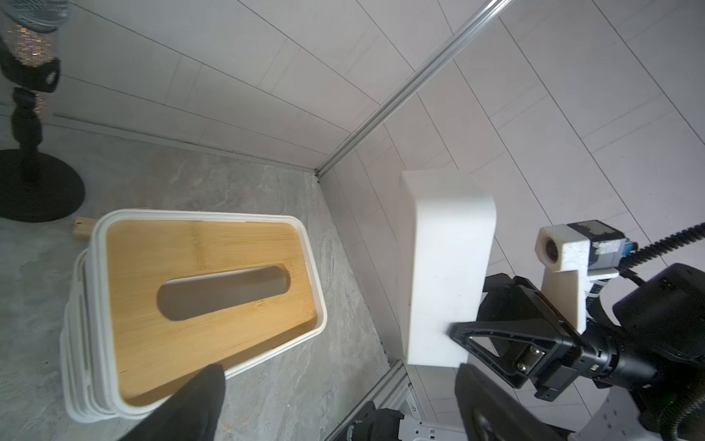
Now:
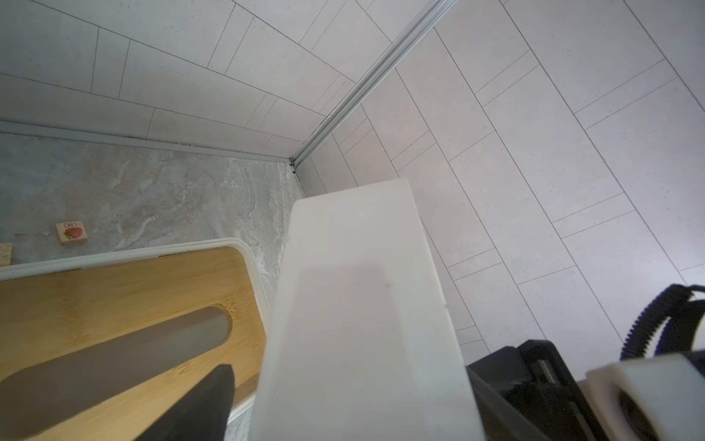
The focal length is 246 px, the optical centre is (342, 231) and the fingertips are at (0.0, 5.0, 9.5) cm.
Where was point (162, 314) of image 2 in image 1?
[247, 262]
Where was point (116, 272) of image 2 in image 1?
[222, 227]
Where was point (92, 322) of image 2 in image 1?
[209, 257]
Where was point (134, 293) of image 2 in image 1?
[231, 243]
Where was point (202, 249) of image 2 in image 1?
[271, 222]
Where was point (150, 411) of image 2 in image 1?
[242, 325]
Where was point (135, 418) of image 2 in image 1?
[233, 327]
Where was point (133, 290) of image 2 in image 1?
[231, 241]
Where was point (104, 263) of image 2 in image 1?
[214, 220]
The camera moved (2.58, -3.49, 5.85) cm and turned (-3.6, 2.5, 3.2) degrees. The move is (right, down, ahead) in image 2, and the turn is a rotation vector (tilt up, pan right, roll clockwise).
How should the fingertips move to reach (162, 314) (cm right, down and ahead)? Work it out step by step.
In image 1: (247, 262)
Lens distortion: small
Corrected for the turn = (247, 262) rotated by (3.6, -2.5, -3.2) degrees = (237, 252)
Disparity in x = 237 − 162 = 75 px
Pixels from centre = 237 − 342 = -105 px
Depth = (focal length × move right − pixels from centre × move ahead) ÷ disparity = (246 × 2.58 − (-105) × 5.85) ÷ 75 = (634.68 − (-614.25)) ÷ 75 = 1248.93 ÷ 75 = 16.7 cm
Right of the camera ≈ -12.2 cm
Down from the camera ≈ 5.2 cm
Offset = (right, down, depth) − fingertips = (-12.2, 5.2, 16.7) − (0.0, 5.0, 9.5) = (-12.2, 0.2, 7.2) cm
Is that point where the fingertips would close? no
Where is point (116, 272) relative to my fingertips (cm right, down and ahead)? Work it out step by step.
In image 1: (222, 227)
Lens distortion: small
Corrected for the turn = (222, 227) rotated by (3.6, -2.5, -3.2) degrees = (208, 218)
Disparity in x = 208 − 116 = 92 px
Pixels from centre = 208 − 342 = -134 px
Depth = (focal length × move right − pixels from centre × move ahead) ÷ disparity = (246 × 2.58 − (-134) × 5.85) ÷ 92 = (634.68 − (-783.9)) ÷ 92 = 1418.58 ÷ 92 = 15.4 cm
Right of the camera ≈ -14.1 cm
Down from the camera ≈ 2.3 cm
Offset = (right, down, depth) − fingertips = (-14.1, 2.3, 15.4) − (0.0, 5.0, 9.5) = (-14.1, -2.7, 5.9) cm
Is that point where the fingertips would close? no
